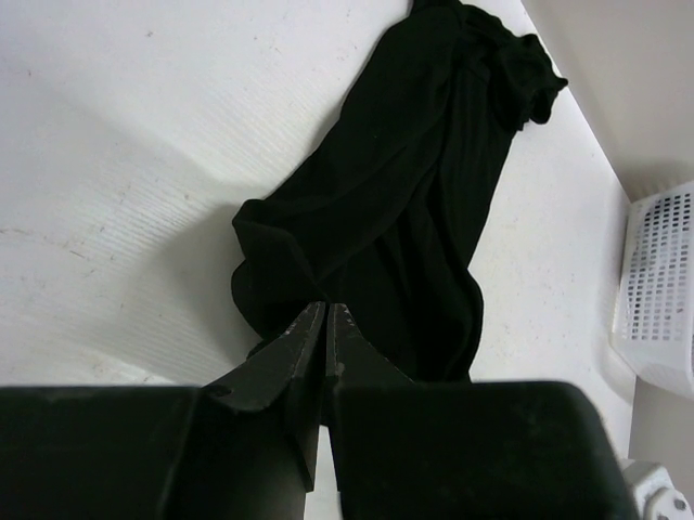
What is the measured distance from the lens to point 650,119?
0.616 meters

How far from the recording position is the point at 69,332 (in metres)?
0.195

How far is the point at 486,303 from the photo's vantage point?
16.90 inches

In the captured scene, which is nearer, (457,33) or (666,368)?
(457,33)

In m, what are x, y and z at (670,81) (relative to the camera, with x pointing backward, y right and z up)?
(-0.552, 0.438, 0.243)

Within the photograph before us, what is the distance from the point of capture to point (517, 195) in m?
0.480

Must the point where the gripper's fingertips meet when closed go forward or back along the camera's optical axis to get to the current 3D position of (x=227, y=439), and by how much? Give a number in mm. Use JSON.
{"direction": "back", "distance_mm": 106}

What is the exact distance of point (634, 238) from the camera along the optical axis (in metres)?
0.705

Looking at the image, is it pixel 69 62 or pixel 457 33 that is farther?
pixel 457 33

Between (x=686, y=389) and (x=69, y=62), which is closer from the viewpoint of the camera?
(x=69, y=62)

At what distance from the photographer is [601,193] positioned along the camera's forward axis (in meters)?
0.660

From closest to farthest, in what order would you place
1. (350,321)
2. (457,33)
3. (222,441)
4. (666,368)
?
1. (222,441)
2. (350,321)
3. (457,33)
4. (666,368)

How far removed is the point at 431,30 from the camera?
0.364 m

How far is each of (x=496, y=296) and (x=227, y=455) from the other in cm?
43.7

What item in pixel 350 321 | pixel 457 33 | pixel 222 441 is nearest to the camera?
pixel 222 441

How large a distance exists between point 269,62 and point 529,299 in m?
0.386

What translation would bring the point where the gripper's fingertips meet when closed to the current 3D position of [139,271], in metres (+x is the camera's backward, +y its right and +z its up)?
(-0.066, -0.098, 0.014)

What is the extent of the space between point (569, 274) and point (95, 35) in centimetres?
57.9

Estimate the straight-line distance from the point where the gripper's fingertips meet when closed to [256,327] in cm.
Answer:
10.8

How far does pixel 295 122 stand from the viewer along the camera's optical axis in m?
0.283

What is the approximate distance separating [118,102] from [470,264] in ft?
1.052

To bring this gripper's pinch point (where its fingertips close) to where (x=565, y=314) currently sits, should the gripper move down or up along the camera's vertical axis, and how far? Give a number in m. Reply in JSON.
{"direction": "down", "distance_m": 0.048}

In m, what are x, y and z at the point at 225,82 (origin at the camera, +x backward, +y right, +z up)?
(-0.250, -0.068, 0.109)

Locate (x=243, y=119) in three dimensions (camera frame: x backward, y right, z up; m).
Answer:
(-0.257, -0.058, 0.089)

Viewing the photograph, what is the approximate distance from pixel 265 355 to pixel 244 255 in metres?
0.151

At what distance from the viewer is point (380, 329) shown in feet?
1.049

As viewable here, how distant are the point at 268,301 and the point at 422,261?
0.152m
